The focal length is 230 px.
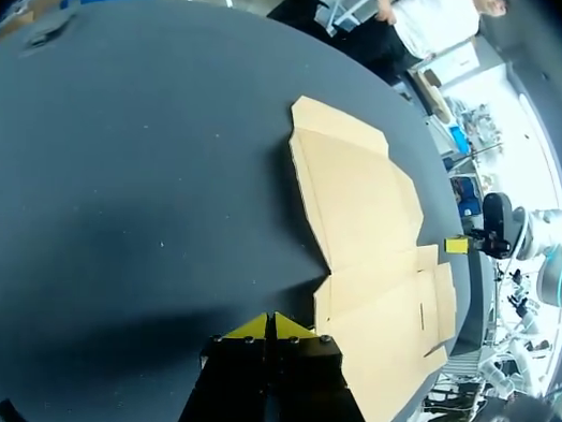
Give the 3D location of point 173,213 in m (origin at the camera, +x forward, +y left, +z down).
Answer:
(0.129, 0.066, 0.000)

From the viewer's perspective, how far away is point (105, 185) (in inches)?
4.27

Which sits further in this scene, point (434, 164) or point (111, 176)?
point (434, 164)

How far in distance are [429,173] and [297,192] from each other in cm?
43.8

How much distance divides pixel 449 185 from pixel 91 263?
83.7 centimetres

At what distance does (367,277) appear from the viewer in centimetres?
20.8

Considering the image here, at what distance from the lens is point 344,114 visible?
0.854 feet

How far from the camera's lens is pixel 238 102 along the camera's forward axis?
0.614 ft

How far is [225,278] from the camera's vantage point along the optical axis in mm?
135

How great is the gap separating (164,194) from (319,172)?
13.9 cm

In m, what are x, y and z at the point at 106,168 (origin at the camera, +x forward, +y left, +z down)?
(0.111, 0.110, -0.031)

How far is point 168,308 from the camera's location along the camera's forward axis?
10.9 cm

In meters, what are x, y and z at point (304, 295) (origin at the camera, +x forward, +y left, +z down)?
(0.163, -0.018, 0.064)

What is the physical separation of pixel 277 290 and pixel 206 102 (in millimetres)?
161

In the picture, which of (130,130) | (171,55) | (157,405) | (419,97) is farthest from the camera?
(419,97)

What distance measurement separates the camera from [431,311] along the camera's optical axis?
0.284m

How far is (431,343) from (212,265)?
0.370 m

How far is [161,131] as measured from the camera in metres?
0.140

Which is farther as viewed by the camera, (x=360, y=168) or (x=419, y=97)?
(x=419, y=97)

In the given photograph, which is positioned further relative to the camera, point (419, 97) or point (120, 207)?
point (419, 97)

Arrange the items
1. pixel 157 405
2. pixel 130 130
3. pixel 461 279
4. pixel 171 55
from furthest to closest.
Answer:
pixel 461 279, pixel 171 55, pixel 130 130, pixel 157 405

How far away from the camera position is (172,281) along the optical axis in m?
0.116

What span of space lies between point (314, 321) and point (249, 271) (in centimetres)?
6.8
